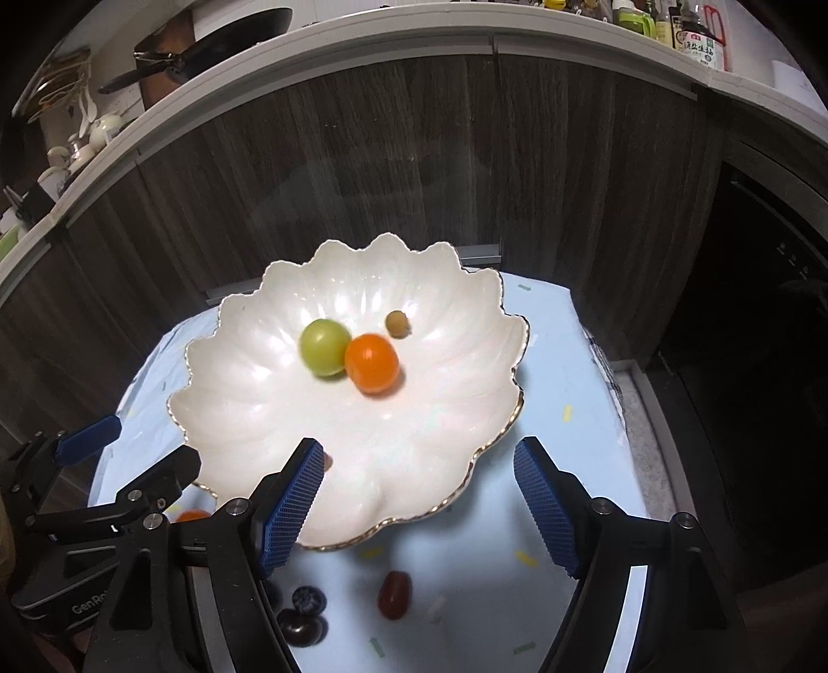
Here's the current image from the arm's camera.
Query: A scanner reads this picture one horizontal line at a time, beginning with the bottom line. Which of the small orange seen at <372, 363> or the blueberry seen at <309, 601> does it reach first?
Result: The blueberry.
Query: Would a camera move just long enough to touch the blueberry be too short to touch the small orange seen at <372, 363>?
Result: Yes.
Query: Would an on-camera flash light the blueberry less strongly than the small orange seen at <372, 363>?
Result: No.
